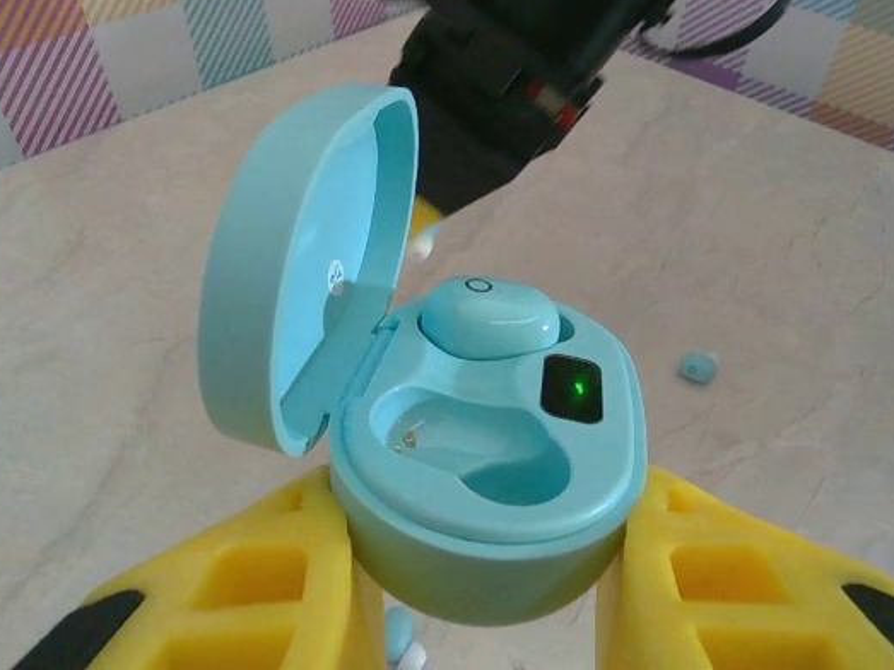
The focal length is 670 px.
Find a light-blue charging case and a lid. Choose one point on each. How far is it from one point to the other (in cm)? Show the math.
Light-blue charging case: pixel (488, 506), depth ≈ 6.9 cm
Lid: pixel (351, 130), depth ≈ 7.9 cm
Gap across the image ≈ 4.4 cm
Depth gap = 7.9 − 6.9 = 1.0 cm
Straight-line distance = √(gap across the image² + depth gap²) = √(4.4² + 1.0²) = 4.5 cm
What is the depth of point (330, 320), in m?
0.103
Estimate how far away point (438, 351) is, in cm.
9.6
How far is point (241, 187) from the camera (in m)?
0.068
